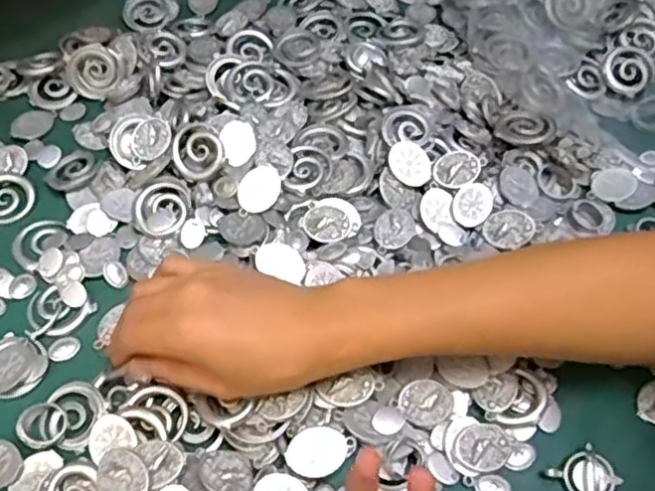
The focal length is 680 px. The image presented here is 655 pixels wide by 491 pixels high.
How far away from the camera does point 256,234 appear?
437 mm

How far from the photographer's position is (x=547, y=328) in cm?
34.3

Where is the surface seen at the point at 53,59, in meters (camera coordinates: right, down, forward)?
(-0.216, -0.147, 0.528)

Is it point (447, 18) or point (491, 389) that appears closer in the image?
point (491, 389)

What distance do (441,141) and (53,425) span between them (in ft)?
1.019

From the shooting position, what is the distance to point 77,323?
41.5cm

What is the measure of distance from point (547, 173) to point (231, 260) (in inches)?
8.90

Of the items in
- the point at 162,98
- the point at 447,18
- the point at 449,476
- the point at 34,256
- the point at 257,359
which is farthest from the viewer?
the point at 447,18

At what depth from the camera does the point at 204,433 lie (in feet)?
1.248

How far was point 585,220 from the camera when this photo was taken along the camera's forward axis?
1.508 feet

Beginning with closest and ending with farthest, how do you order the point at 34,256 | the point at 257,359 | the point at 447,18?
the point at 257,359
the point at 34,256
the point at 447,18

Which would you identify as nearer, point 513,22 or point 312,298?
point 312,298

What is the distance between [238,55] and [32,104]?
6.41 inches

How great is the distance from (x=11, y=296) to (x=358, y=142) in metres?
0.254

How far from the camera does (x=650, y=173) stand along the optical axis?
0.491 m

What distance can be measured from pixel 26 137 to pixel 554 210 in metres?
0.379

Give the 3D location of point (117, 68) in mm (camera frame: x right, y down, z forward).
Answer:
(-161, -136, 517)

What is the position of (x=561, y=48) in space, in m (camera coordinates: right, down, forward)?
(0.180, -0.152, 0.540)

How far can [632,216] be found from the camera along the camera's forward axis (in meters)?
0.476

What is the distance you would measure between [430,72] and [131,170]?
24.1cm

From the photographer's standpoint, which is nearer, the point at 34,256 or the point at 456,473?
the point at 456,473

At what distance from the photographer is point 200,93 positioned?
1.685 feet

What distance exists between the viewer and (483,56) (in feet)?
1.752
